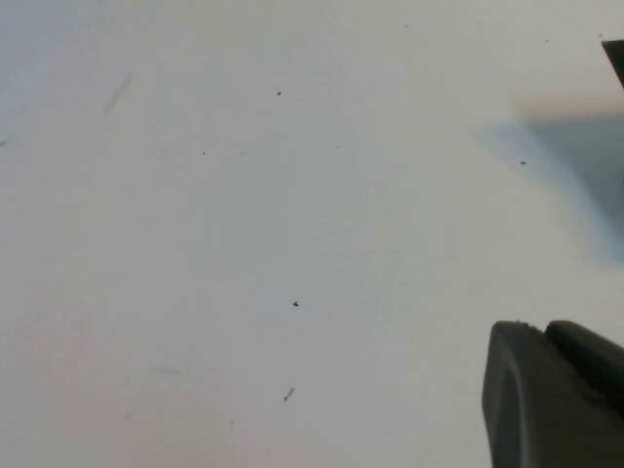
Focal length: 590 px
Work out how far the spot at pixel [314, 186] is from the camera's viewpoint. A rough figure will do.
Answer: Around 39 centimeters
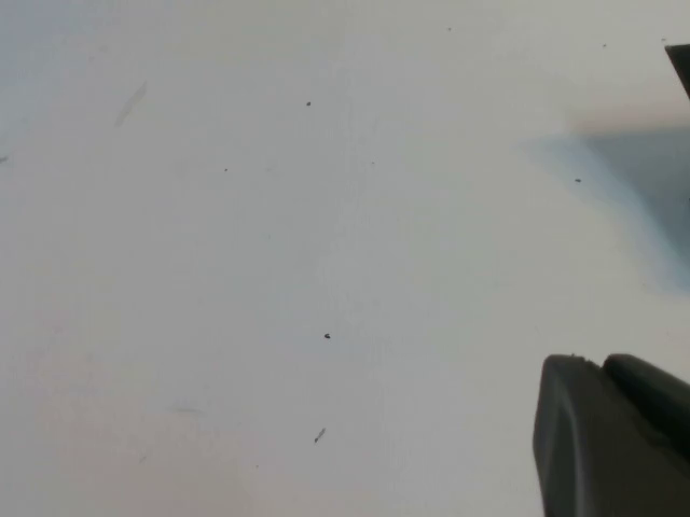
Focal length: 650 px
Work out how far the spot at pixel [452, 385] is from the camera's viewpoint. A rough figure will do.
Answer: Around 29 centimeters
